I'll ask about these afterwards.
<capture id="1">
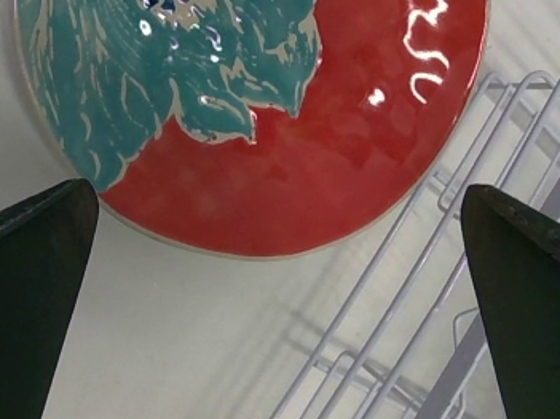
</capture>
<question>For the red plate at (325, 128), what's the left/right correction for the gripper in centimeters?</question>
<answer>right: 1.6cm</answer>
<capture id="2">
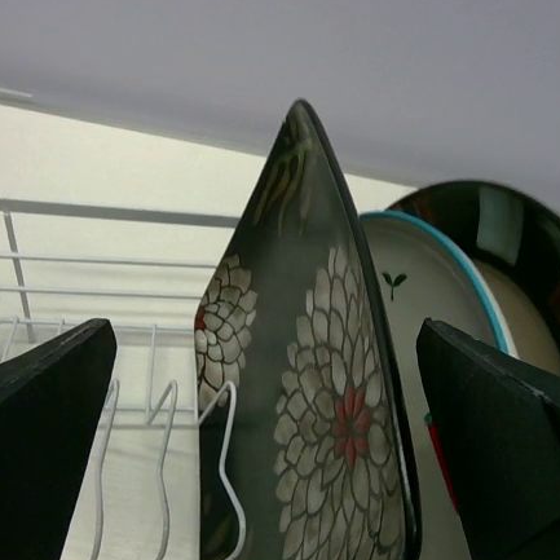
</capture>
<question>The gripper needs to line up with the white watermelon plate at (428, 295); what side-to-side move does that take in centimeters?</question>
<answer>right: 6.4cm</answer>
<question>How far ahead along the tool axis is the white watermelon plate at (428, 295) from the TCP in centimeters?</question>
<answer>around 3.7cm</answer>
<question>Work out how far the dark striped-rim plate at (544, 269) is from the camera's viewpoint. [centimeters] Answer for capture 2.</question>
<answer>around 18.4cm</answer>
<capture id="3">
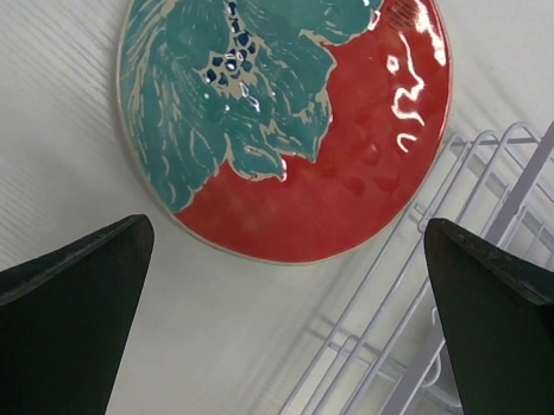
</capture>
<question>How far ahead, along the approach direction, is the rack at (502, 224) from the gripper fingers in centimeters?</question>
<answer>around 4.6cm</answer>
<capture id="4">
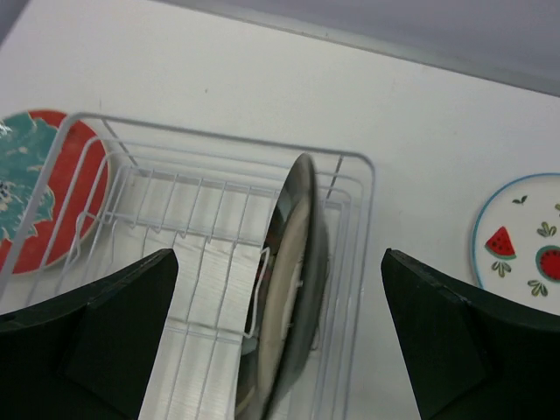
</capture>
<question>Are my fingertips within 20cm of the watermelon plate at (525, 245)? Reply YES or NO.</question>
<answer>NO</answer>
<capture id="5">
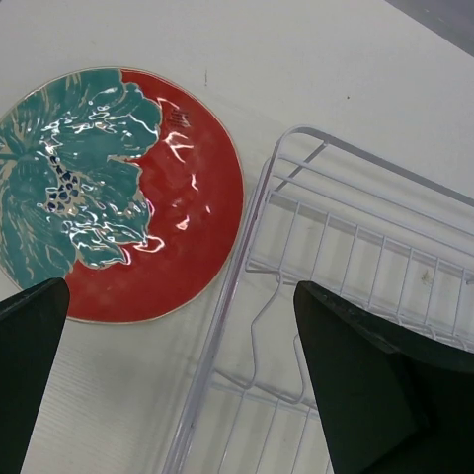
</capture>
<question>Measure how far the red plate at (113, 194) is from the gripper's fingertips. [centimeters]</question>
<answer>around 19.8cm</answer>
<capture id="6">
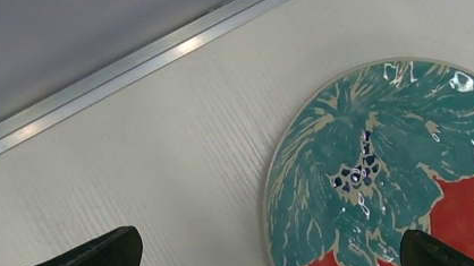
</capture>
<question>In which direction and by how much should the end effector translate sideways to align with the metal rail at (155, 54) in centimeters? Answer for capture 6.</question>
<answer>left: 8.8cm</answer>
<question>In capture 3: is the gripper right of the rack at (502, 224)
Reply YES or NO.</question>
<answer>NO</answer>
